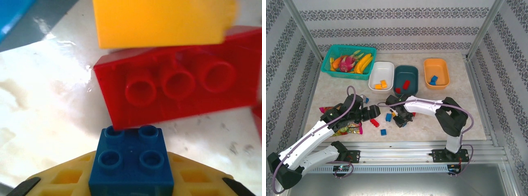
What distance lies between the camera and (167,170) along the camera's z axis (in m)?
0.06

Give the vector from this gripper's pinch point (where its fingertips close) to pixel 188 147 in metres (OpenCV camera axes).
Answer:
(0.039, -0.003, 0.016)

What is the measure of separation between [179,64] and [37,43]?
6.9 cm

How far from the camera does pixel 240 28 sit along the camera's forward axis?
0.207 feet

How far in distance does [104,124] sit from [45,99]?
3.8 cm

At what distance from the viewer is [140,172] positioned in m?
0.06

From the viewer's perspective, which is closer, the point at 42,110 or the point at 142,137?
the point at 142,137

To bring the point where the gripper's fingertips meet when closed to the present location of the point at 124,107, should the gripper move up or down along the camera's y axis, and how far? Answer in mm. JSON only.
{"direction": "up", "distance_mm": 32}

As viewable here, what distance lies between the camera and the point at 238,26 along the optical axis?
0.225 ft

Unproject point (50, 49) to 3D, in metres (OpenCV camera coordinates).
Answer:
(-0.041, -0.025, 0.080)

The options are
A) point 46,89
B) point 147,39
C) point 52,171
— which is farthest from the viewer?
point 46,89

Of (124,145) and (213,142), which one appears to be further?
(213,142)

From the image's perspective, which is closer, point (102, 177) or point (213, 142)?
point (102, 177)

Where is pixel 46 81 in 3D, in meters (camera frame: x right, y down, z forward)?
(-0.047, -0.010, 0.088)

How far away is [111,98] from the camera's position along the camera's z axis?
0.225ft

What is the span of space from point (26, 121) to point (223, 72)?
0.368ft

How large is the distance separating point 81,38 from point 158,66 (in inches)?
1.59

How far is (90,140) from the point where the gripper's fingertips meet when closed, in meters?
0.03

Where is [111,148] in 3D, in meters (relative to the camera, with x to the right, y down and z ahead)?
(-0.009, 0.023, 0.075)

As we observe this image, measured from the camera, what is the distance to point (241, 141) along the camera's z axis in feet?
0.35

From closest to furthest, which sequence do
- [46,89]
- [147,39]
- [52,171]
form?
[147,39]
[52,171]
[46,89]

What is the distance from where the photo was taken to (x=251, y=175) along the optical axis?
4.80 inches

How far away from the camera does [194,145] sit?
0.355 feet

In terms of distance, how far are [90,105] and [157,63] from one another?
0.05m

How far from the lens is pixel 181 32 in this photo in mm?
47

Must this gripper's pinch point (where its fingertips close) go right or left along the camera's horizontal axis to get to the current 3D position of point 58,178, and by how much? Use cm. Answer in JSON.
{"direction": "left", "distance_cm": 3.2}

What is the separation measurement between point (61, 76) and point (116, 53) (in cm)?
3.4
